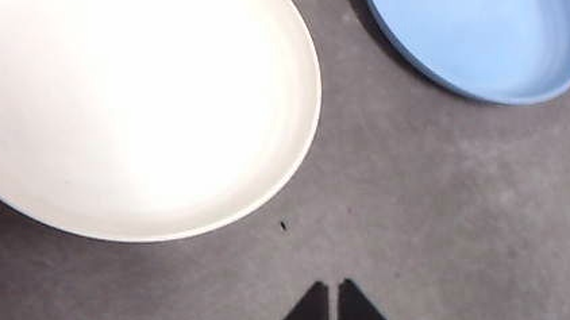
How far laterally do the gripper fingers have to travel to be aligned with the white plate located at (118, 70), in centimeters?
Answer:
left 12.1 centimeters
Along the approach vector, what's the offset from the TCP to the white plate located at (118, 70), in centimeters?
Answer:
22.9 centimeters
